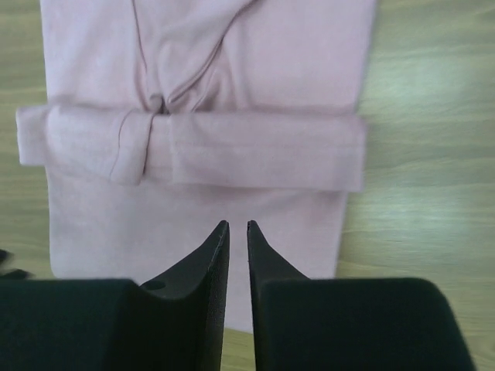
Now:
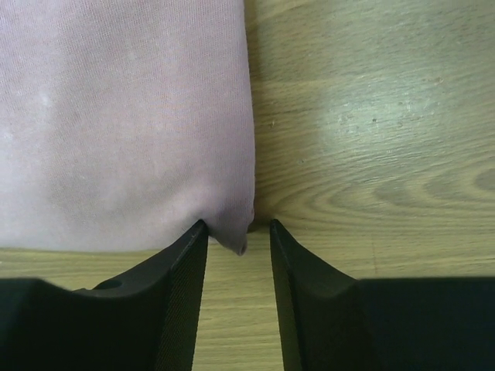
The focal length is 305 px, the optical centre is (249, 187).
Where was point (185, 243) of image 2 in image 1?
on the gripper
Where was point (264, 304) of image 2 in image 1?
out of view
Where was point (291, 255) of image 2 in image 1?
on the gripper
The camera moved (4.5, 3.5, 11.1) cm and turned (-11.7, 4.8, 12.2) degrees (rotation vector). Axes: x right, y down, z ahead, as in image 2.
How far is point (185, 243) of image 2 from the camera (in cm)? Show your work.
Same point in image 1: it moves with the camera, so can't triangulate
Depth by eye ≈ 11.2 cm
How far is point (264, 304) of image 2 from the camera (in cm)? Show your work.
Same point in image 1: out of view, so can't triangulate
Depth by eye ≈ 17.9 cm
